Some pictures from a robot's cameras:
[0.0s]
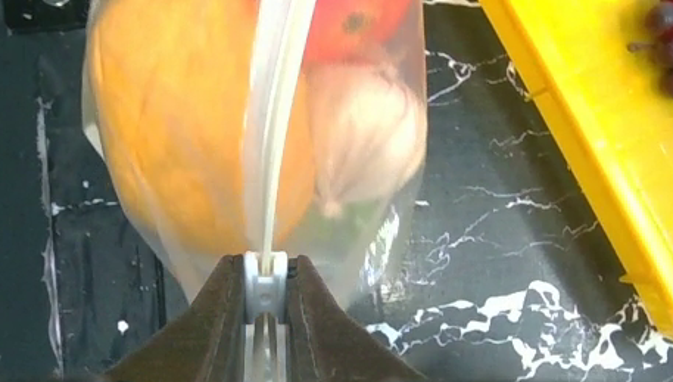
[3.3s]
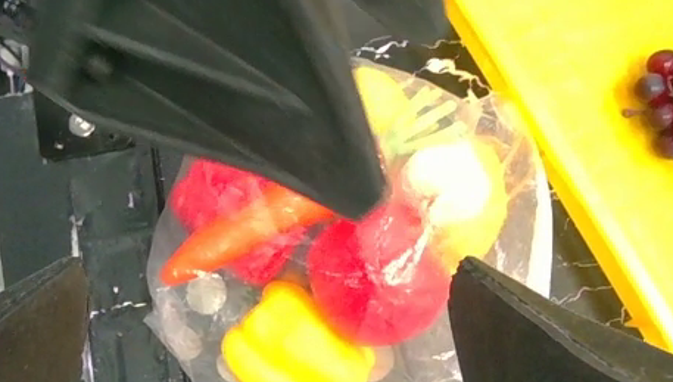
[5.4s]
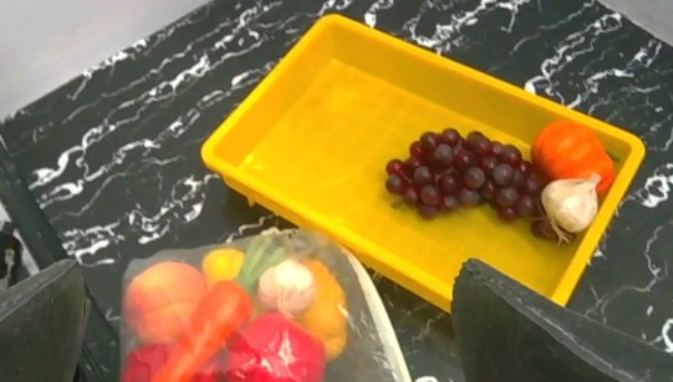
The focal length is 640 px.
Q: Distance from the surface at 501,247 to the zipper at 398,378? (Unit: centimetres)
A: 19.6 cm
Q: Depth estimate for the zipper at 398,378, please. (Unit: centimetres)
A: 51.8 cm
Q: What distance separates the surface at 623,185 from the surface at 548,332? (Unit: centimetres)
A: 56.2 cm
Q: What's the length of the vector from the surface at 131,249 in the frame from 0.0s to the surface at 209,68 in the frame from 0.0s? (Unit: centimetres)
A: 25.9 cm
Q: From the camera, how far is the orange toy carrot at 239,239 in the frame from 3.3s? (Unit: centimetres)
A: 35.3 cm
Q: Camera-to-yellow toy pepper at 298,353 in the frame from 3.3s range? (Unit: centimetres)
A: 36.1 cm
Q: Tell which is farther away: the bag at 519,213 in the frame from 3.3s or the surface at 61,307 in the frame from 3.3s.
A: the bag at 519,213 in the frame from 3.3s
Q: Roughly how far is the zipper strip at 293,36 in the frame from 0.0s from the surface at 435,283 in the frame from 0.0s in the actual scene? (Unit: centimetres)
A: 29.6 cm
